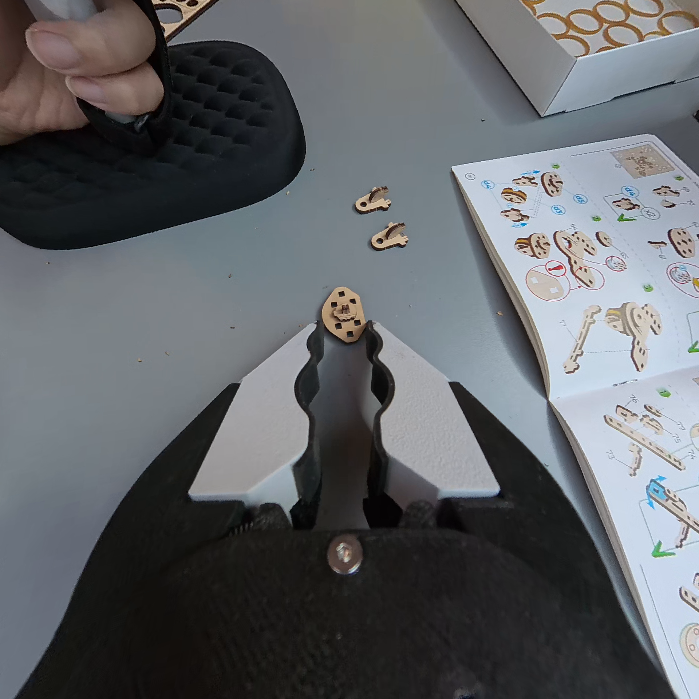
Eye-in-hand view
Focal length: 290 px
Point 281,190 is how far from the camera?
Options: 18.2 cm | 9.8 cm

18.2 cm

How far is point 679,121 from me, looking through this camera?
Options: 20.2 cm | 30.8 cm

20.2 cm

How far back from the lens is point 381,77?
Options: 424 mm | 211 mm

211 mm

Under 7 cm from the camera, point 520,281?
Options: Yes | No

No

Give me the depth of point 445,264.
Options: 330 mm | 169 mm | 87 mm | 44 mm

169 mm

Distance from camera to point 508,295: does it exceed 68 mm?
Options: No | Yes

Yes

